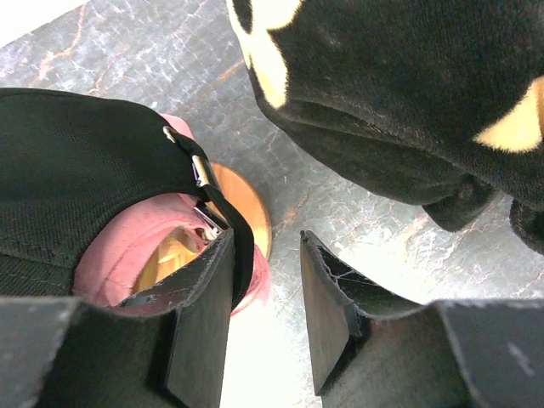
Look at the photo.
Relative to the camera, the spot at (241, 360) sits at a depth of 34.2 cm.
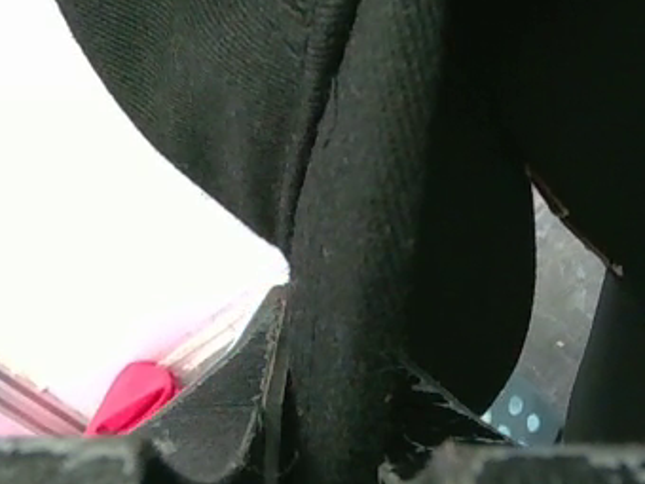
Relative to the camera, the spot at (211, 348) sits at a depth of 72.5 cm.
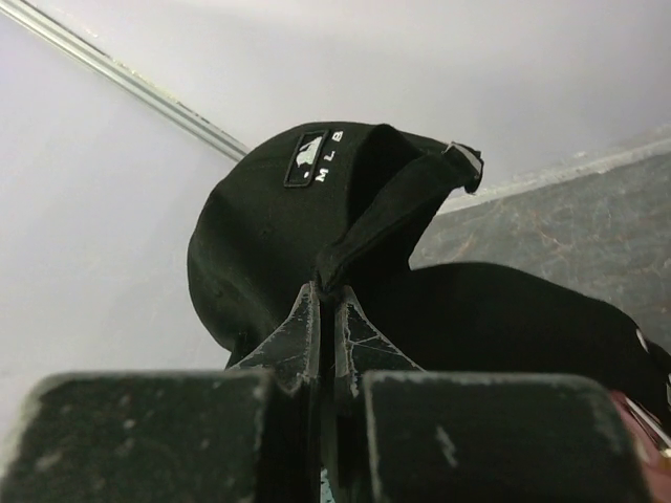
Relative to the camera, the spot at (165, 90) sits at a depth of 79.3 cm.
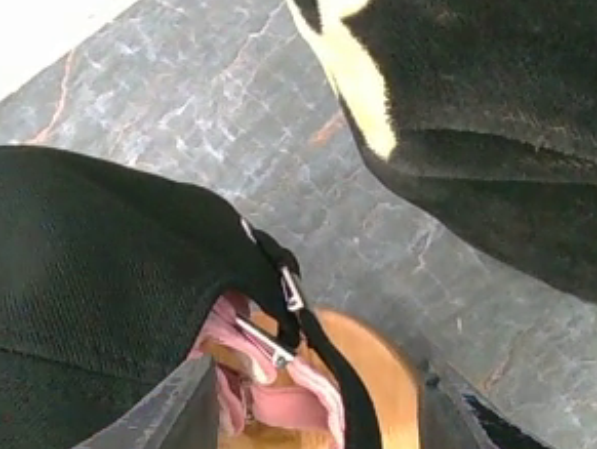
Relative to the camera, the spot at (331, 5) sits at a depth of 24.5 cm.
